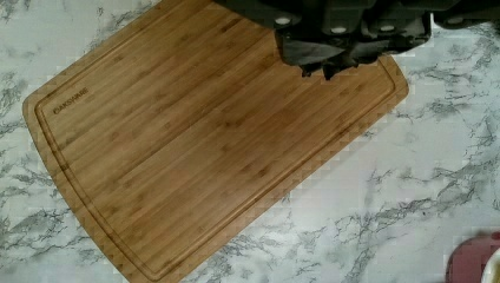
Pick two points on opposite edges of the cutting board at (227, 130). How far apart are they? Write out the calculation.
Real size ≈ 29.4 cm
Edge pixels: (137, 18), (281, 197)
Size in the image = √((281 - 137)² + (197 - 18)²) = 230 px
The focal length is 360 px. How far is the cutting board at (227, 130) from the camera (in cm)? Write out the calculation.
Distance = focal length × real size / size in the image = 360 × 29.4 / 230 = 46.0 cm
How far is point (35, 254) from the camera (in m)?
0.42
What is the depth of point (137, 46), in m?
0.47
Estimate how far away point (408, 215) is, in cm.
43.3
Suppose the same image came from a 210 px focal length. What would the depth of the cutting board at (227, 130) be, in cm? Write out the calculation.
Distance = focal length × real size / size in the image = 210 × 29.4 / 230 = 26.8 cm
